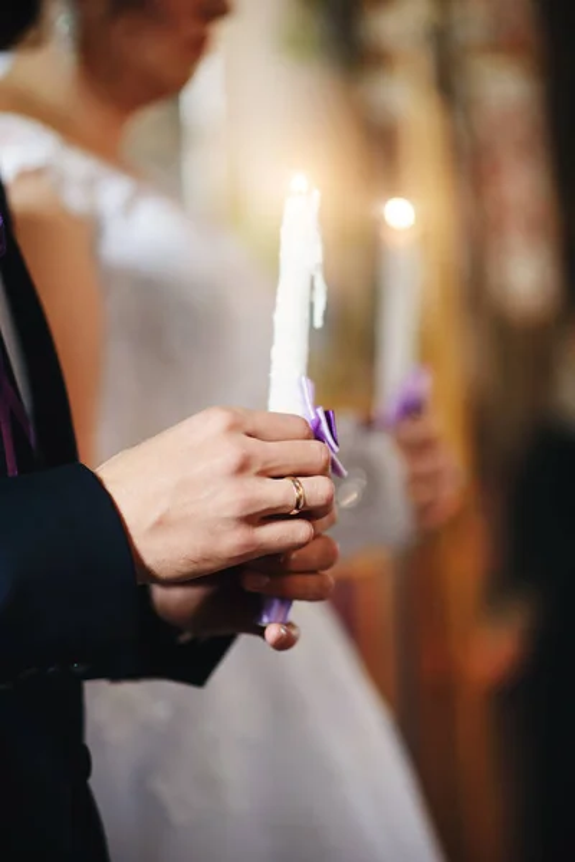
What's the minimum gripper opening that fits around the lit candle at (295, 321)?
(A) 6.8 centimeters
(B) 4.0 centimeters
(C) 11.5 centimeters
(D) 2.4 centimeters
D
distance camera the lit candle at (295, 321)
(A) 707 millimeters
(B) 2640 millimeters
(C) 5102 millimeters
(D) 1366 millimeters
A
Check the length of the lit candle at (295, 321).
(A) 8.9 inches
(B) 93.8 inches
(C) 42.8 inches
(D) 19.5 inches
A
